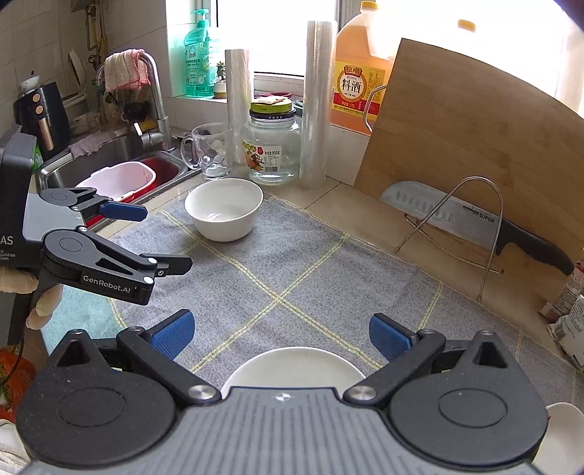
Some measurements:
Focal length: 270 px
Could you check which is nearer to the camera, the sink at (120,154) or the lone bowl at (223,208)? Reply in plain English.

It's the lone bowl.

The stacked bowls at (292,365) is how far from the camera? Reply in plain English.

7.4 inches, roughly.

How far does the camera sit from pixel (371,50)? Reply in plain English.

Depth: 13.2 inches.

Tell me the distance from the viewpoint to pixel (197,395). Reply in plain English.

I'd say 2.1 inches.

